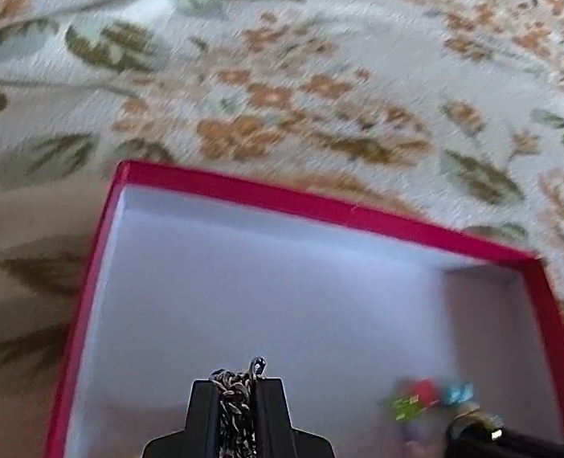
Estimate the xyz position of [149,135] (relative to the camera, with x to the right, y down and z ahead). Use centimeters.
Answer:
(-6.9, -5.1, 25.5)

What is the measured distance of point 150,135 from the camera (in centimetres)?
25.5

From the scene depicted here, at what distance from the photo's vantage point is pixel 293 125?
0.961 ft

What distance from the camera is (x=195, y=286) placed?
0.188 m

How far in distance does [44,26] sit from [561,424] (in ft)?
1.204

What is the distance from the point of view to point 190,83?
29.0cm

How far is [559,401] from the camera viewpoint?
19.7cm

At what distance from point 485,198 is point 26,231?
0.843 feet

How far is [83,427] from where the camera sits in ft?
0.461

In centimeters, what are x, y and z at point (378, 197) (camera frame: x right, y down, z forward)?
(5.3, -1.8, 26.8)

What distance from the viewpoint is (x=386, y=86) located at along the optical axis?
33.7 cm

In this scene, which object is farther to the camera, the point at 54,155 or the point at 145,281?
the point at 54,155

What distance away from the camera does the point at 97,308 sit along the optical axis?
0.549ft

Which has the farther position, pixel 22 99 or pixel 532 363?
pixel 22 99

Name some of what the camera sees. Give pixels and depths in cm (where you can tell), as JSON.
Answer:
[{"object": "red box", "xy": [309, 201], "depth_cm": 20.6}, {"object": "silver chain", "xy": [239, 430]}]

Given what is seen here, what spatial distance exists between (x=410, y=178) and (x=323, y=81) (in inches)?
3.65

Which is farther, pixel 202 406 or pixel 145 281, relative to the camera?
pixel 145 281

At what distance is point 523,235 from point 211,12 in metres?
0.262
